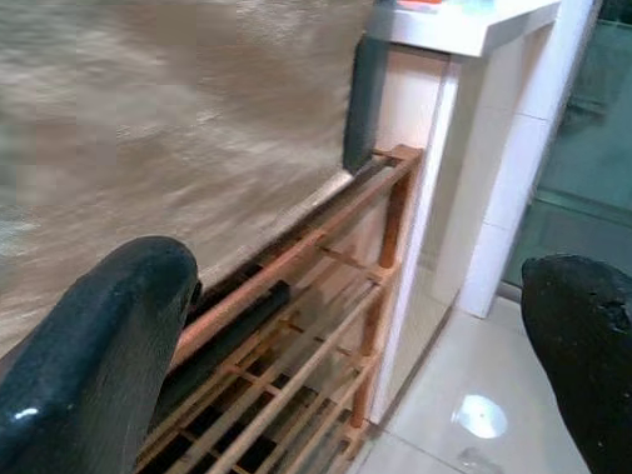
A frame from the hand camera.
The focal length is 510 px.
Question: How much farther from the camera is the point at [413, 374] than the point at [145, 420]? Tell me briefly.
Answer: Approximately 1026 millimeters.

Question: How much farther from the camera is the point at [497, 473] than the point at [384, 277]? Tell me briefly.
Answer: Approximately 218 millimeters.

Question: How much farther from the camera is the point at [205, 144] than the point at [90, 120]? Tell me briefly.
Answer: Approximately 68 millimeters.

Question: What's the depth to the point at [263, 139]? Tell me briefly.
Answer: Somewhere near 342 millimeters.

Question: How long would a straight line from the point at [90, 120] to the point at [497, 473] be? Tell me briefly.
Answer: 979 millimeters

